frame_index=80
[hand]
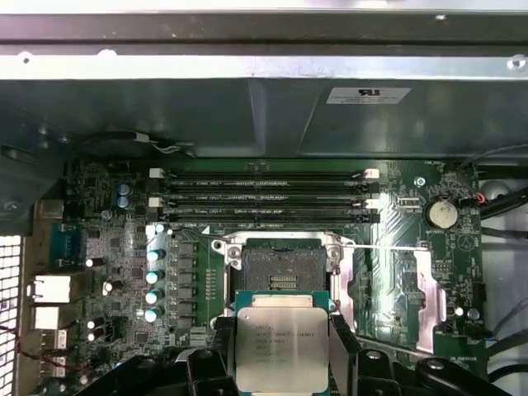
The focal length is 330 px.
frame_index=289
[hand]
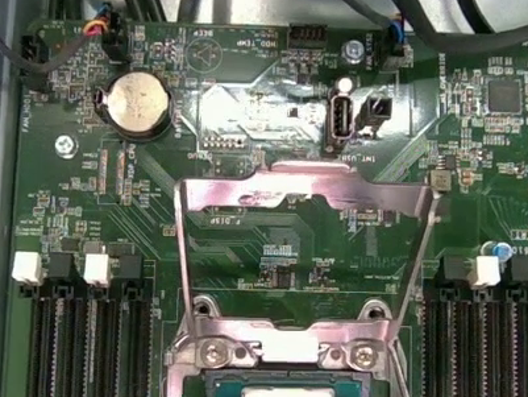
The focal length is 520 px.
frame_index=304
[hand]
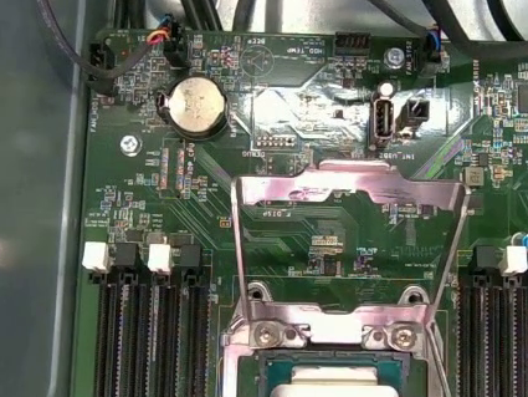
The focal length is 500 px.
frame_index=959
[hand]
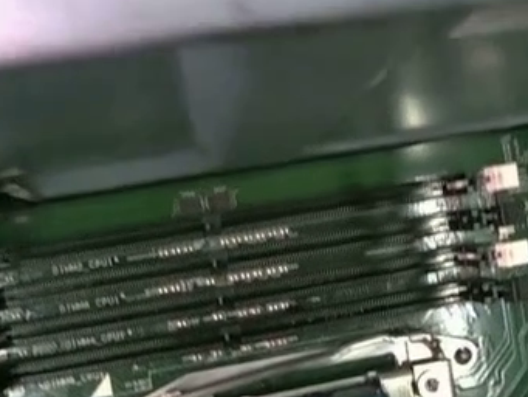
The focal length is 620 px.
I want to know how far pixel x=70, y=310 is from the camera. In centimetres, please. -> 16.6 centimetres.
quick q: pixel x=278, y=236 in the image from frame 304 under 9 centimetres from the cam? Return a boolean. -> False
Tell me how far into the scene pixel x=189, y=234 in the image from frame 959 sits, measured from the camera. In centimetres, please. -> 17.0 centimetres.
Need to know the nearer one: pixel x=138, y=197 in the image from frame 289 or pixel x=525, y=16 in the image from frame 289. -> Pixel x=138, y=197 in the image from frame 289.
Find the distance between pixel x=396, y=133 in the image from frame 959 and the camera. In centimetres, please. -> 16.2 centimetres.
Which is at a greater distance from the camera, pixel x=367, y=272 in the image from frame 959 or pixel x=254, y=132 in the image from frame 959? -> Pixel x=367, y=272 in the image from frame 959.
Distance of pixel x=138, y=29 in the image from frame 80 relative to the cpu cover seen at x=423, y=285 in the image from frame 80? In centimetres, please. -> 18.4 centimetres.
